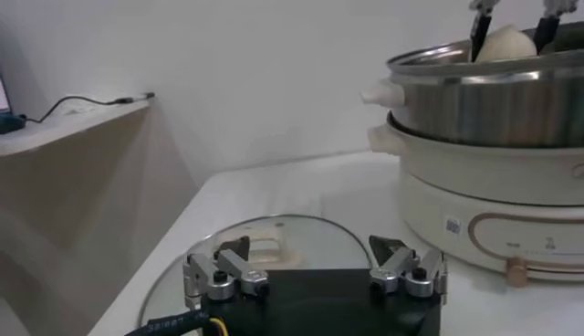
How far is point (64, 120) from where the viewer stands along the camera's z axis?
1.901 feet

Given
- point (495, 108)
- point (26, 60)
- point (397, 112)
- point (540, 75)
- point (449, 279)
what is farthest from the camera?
point (26, 60)

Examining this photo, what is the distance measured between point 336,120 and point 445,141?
1.379ft

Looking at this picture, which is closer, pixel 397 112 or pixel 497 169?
pixel 497 169

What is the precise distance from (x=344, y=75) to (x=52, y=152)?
2.526 ft

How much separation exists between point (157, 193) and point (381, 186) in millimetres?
589

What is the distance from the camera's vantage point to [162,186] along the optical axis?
79.4 cm

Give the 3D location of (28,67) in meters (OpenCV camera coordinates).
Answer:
(-0.625, -0.243, 0.698)

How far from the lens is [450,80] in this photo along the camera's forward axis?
0.27m

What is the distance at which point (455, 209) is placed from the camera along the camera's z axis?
0.32 meters

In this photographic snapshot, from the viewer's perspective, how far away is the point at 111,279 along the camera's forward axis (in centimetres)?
93.7

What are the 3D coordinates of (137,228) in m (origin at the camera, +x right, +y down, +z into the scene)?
(-0.451, 0.165, 0.852)

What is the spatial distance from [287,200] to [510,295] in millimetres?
358

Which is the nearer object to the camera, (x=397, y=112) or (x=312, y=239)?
(x=397, y=112)

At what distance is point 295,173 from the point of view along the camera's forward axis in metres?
0.67

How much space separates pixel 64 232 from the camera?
87.6 cm

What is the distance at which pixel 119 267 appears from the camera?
2.999ft

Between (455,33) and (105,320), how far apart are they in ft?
2.53

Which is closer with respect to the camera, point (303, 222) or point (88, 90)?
point (303, 222)

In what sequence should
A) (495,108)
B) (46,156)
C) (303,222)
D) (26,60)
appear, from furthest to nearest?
(46,156), (26,60), (303,222), (495,108)

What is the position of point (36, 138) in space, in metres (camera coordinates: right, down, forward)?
(-0.393, -0.049, 0.451)

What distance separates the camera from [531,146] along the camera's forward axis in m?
0.24

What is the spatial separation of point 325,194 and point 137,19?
0.55m
